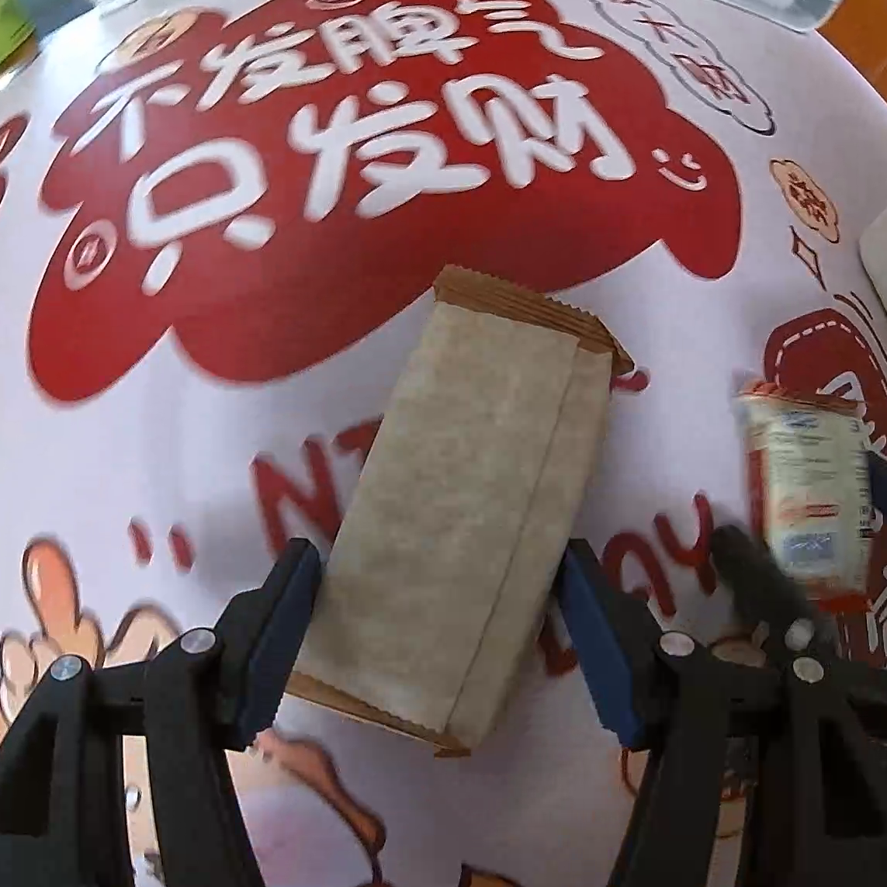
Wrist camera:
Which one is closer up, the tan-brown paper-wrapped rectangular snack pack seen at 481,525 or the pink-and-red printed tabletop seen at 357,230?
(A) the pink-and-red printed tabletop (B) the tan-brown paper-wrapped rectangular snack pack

B

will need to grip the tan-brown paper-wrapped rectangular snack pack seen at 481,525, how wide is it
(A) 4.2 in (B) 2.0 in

B

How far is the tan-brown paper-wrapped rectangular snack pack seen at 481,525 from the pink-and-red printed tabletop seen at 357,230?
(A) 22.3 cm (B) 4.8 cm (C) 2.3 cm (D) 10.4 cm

D

